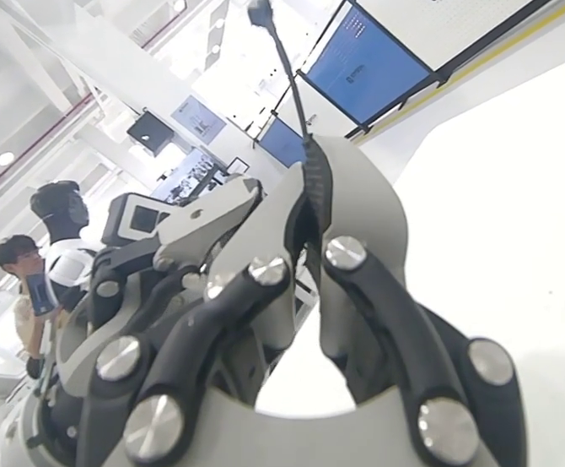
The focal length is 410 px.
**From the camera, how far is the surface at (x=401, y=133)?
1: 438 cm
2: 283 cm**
2: 283 cm

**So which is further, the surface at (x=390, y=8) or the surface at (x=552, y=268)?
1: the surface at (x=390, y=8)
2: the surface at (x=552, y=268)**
1: the surface at (x=390, y=8)

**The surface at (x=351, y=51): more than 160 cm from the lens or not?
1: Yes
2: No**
1: Yes

